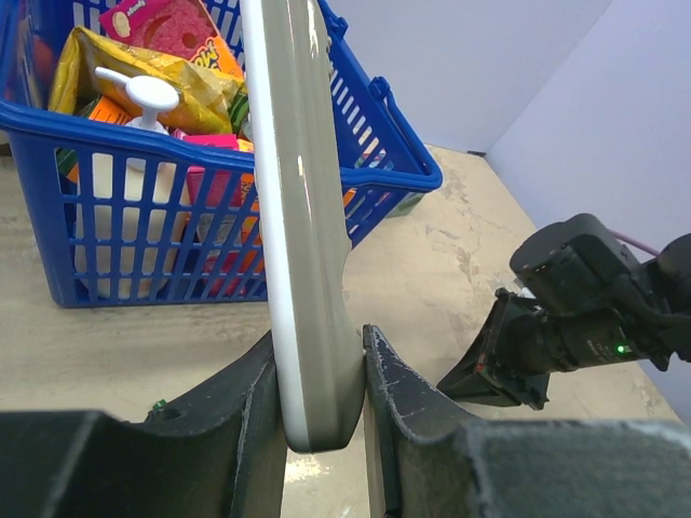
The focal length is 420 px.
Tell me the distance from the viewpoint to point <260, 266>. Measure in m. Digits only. 0.371
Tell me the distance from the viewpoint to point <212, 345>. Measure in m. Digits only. 0.378
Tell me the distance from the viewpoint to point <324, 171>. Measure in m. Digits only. 0.107
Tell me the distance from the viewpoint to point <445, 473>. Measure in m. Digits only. 0.037
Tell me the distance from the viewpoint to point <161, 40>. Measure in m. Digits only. 0.457
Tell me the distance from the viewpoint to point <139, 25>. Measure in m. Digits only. 0.446
